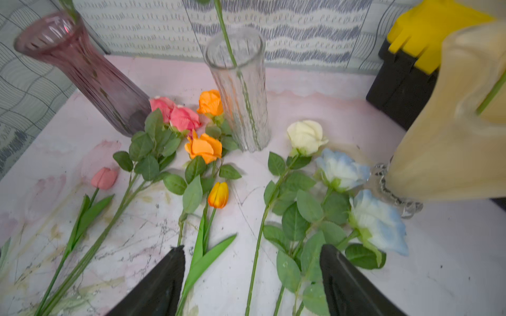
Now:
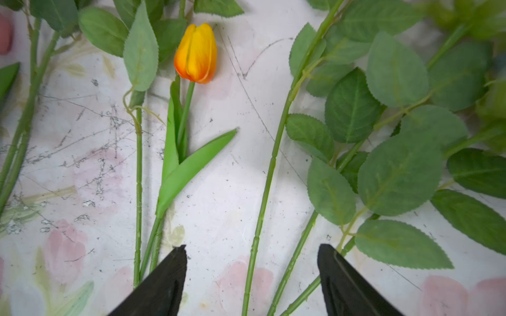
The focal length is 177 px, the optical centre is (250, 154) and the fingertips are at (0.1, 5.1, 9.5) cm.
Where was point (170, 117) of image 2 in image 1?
[201, 227]
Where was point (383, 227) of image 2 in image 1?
[314, 289]
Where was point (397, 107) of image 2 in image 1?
[312, 222]
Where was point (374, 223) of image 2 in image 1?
[310, 287]
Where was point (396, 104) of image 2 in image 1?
[312, 220]
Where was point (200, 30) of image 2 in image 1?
[222, 185]
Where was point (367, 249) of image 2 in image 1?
[310, 307]
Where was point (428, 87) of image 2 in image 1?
[323, 213]
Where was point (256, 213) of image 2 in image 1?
[247, 290]
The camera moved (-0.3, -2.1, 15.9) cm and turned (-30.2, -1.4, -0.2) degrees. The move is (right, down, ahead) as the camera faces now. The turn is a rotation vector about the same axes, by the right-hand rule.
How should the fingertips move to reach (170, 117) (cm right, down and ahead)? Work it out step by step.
In image 1: (201, 227)
Lens distortion: small
Without the rotation = (201, 227) rotated by (30.2, 1.4, 0.2) degrees = (209, 130)
Disparity in x = 209 − 170 = 39 px
Pixels from centre = 209 − 250 = -41 px
Depth = (focal length × move right − pixels from centre × move ahead) / disparity = (177 × (-0.3) − (-41) × 15.9) / 39 = (-53.1 − (-651.9)) / 39 = 598.8 / 39 = 15.4 cm
Right of the camera ≈ -6.9 cm
Down from the camera ≈ -3.0 cm
Offset = (right, down, depth) − fingertips = (-6.9, -3.0, 15.4) − (0.1, 5.1, 9.5) = (-7.0, -8.1, 5.9) cm
Between the fingers? no
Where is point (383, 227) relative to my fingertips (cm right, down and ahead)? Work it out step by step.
In image 1: (314, 289)
Lens distortion: small
Without the rotation = (314, 289) rotated by (30.2, 1.4, 0.2) degrees = (305, 177)
Disparity in x = 305 − 383 = -78 px
Pixels from centre = 305 − 250 = 55 px
Depth = (focal length × move right − pixels from centre × move ahead) / disparity = (177 × (-0.3) − 55 × 15.9) / (-78) = (-53.1 − 874.5) / (-78) = -927.6 / (-78) = 11.9 cm
Right of the camera ≈ 9.0 cm
Down from the camera ≈ 4.6 cm
Offset = (right, down, depth) − fingertips = (9.0, 4.6, 11.9) − (0.1, 5.1, 9.5) = (8.9, -0.5, 2.4) cm
Between the fingers? no
